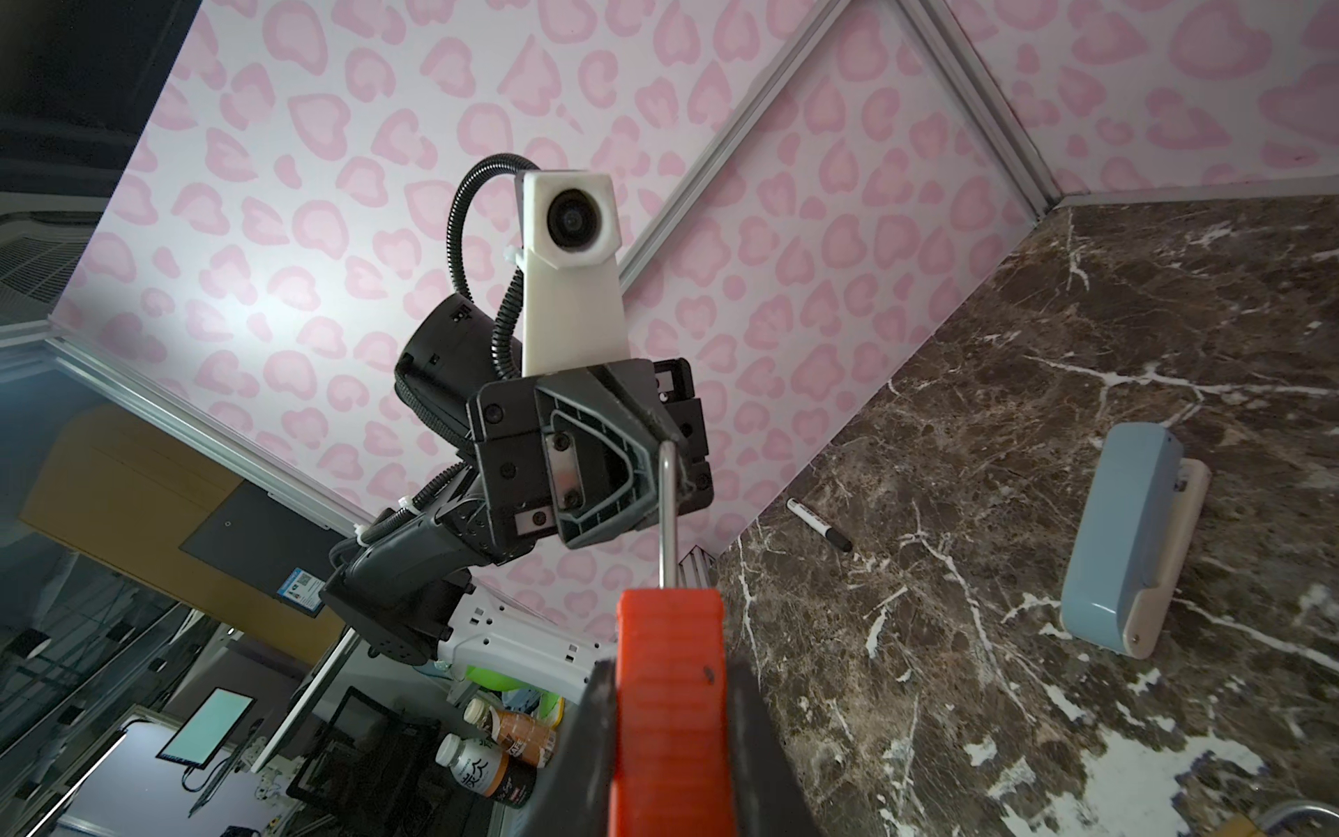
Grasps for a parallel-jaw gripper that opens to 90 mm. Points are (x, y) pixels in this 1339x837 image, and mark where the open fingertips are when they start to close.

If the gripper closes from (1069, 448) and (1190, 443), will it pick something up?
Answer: No

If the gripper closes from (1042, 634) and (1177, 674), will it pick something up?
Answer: No

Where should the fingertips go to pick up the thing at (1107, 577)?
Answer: [[1074, 530], [1193, 551]]

